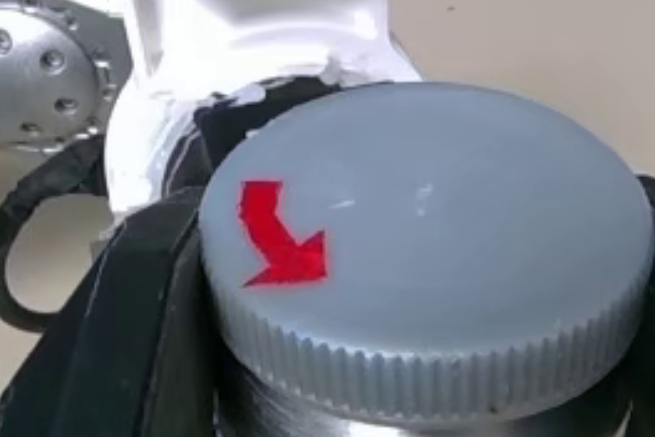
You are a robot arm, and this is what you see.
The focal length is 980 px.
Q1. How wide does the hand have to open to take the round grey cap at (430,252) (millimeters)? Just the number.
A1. 50

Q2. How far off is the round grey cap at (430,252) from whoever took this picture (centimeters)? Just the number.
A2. 10.8

